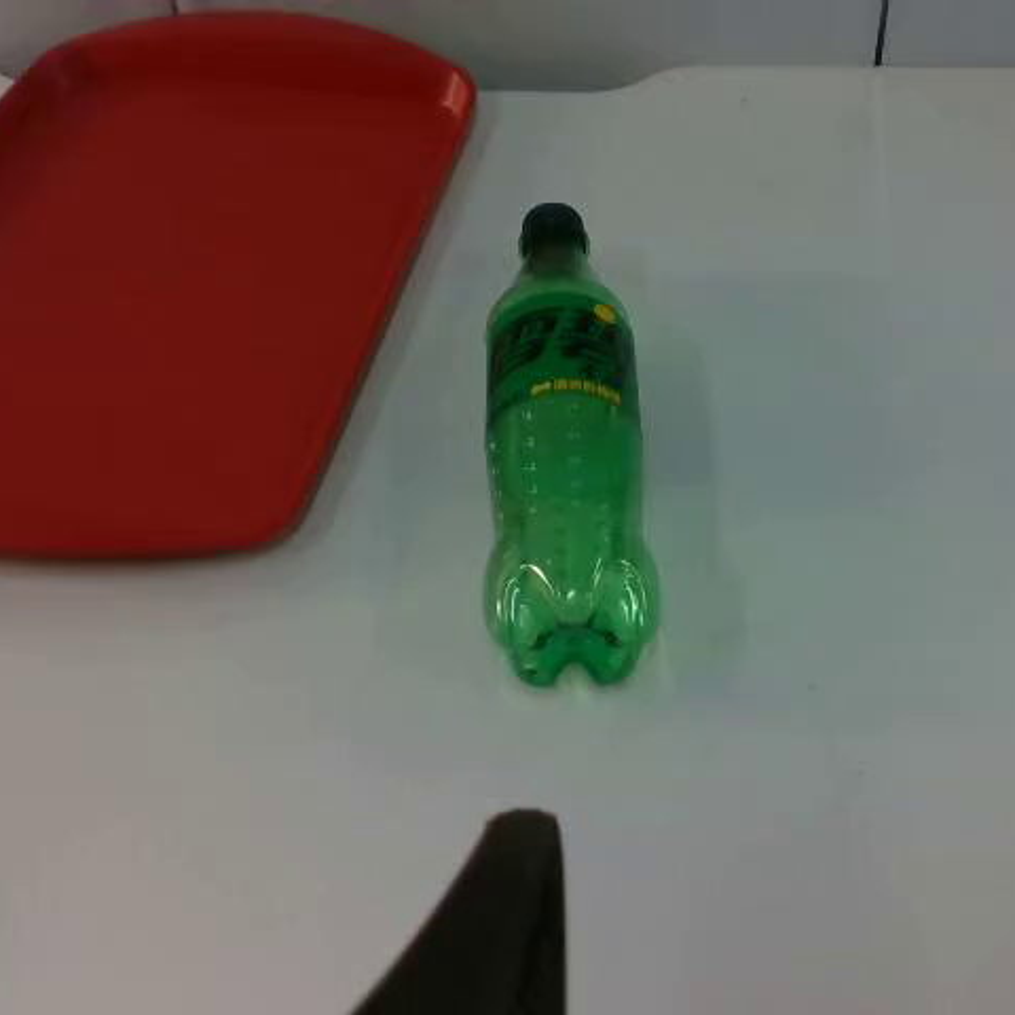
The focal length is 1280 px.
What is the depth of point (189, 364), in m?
0.576
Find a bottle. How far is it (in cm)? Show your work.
Pixel: (571, 586)
Edge pixels: (487, 445), (641, 445)
Apparent size = 641 - 487 = 154 px
Physical size: about 5.8 cm
Depth = focal length * physical size / apparent size = 1280 * 5.8 / 154 = 48.2 cm
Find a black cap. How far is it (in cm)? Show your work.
Pixel: (552, 223)
Edge pixels: (522, 231), (583, 227)
Apparent size = sqrt((583 - 522)^2 + (231 - 227)^2) = 61 px
Physical size: about 2.7 cm
Depth = focal length * physical size / apparent size = 1280 * 2.7 / 61 = 56.7 cm
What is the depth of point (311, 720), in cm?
45.6
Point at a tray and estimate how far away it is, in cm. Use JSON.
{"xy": [191, 206], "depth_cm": 65.4}
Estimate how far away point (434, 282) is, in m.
0.615
